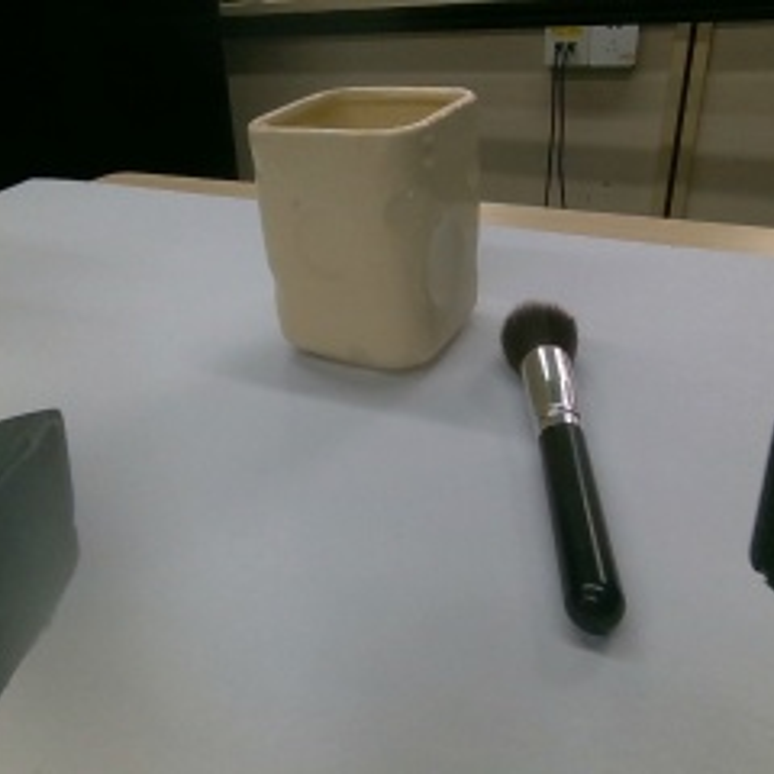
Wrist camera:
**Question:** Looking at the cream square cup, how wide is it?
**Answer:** approx. 3.7 inches

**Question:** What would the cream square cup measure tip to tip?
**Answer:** approx. 5.2 inches

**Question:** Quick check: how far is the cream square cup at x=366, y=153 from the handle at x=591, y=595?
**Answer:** approx. 6.8 inches

